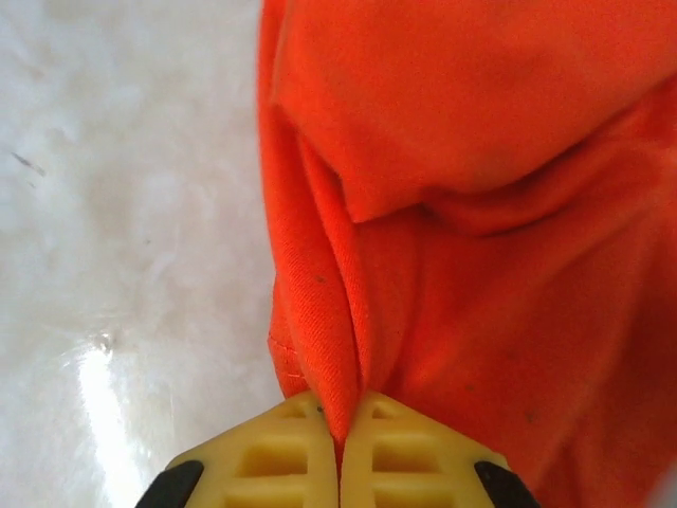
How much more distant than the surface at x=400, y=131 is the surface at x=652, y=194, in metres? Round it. 0.02 m
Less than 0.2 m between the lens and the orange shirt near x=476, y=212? Yes
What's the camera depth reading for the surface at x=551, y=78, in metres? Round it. 0.11 m
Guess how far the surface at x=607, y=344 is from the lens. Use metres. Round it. 0.12 m
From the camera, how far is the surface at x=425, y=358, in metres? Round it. 0.11 m
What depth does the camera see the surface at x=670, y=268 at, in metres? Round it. 0.13 m
